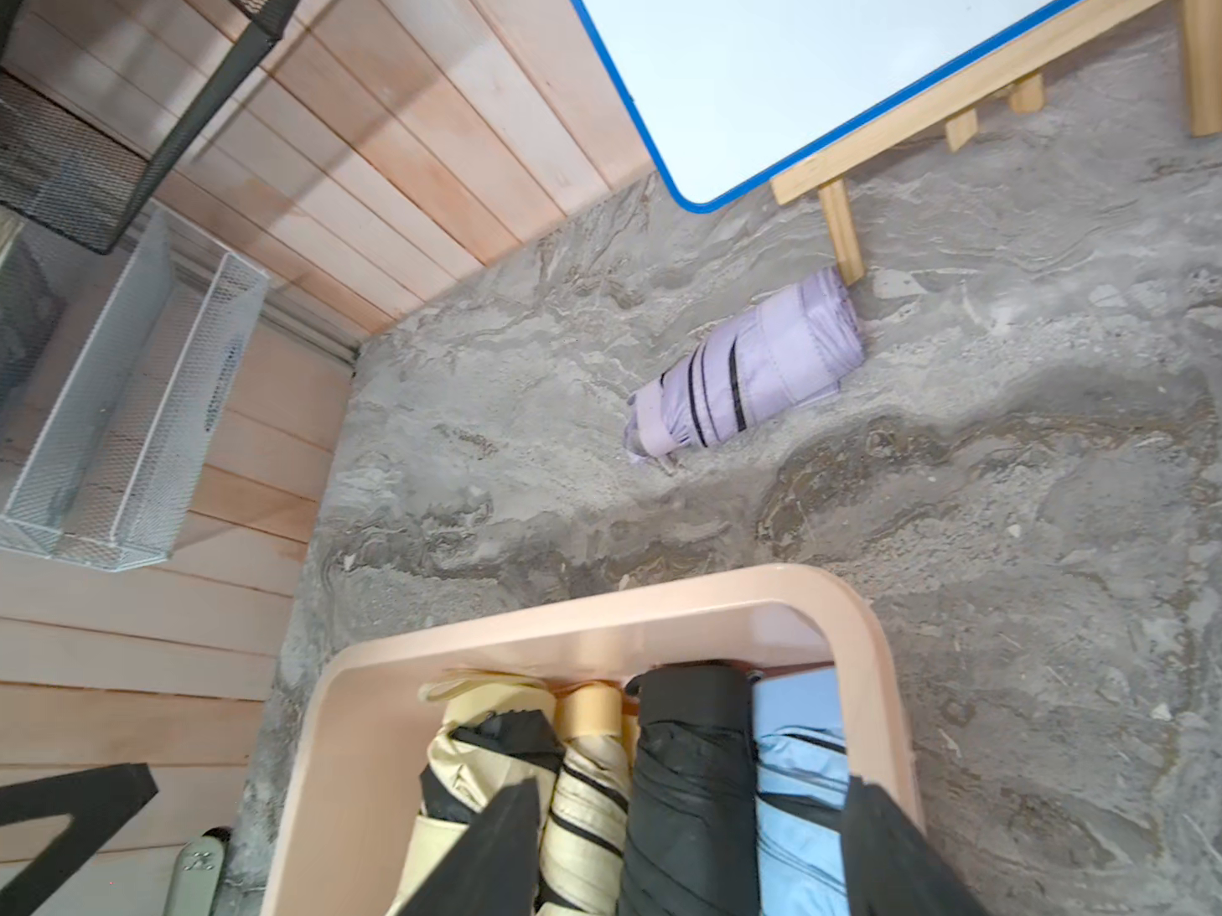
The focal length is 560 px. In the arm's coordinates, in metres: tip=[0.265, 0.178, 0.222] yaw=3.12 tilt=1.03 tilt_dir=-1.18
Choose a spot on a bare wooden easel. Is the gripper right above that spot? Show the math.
Bare wooden easel: at (1008, 72)
Where the gripper would land: (953, 793)
Offset right in the picture ≈ 0.092 m
Offset up in the picture ≈ 0.282 m
Picture right, in the arm's axes = (cos(yaw), sin(yaw)) = (cos(3.12), sin(3.12)) = (-1.000, 0.022)
Picture up, in the arm's axes = (-sin(yaw), cos(yaw)) = (-0.022, -1.000)
Move = offset right · picture right + offset up · picture up = 0.092 · (-1.000, 0.022) + 0.282 · (-0.022, -1.000) = (-0.098, -0.280) m
Target = tip + move = (0.265, 0.178) + (-0.098, -0.280) = (0.167, -0.102) m
Distance to move = √((-0.098)² + (-0.280)²) = 0.297 m
Lined up (within 0.02 m)? 0.297 ≥ 0.02, so no
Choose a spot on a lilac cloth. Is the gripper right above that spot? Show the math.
Lilac cloth: at (774, 359)
Where the gripper would land: (953, 793)
Offset right in the picture ≈ -0.055 m
Offset up in the picture ≈ 0.219 m
Picture right, in the arm's axes = (cos(yaw), sin(yaw)) = (cos(3.12), sin(3.12)) = (-1.000, 0.022)
Picture up, in the arm's axes = (-sin(yaw), cos(yaw)) = (-0.022, -1.000)
Move = offset right · picture right + offset up · picture up = -0.055 · (-1.000, 0.022) + 0.219 · (-0.022, -1.000) = (0.050, -0.220) m
Target = tip + move = (0.265, 0.178) + (0.050, -0.220) = (0.315, -0.042) m
Distance to move = √(0.050² + (-0.220)²) = 0.226 m
Lined up (within 0.02 m)? 0.226 ≥ 0.02, so no
